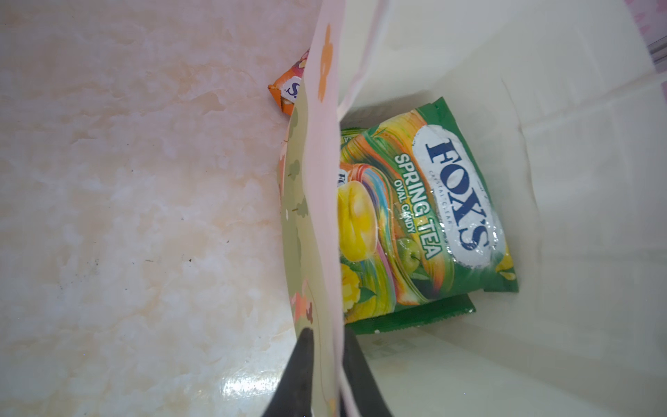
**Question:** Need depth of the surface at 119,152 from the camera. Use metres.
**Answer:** 0.277

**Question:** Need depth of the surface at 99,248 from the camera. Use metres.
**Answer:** 0.260

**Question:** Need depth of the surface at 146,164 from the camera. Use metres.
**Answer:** 0.282

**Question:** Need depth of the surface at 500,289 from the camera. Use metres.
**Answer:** 0.156

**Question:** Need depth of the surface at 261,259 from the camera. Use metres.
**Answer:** 0.297

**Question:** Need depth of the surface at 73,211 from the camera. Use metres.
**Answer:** 0.259

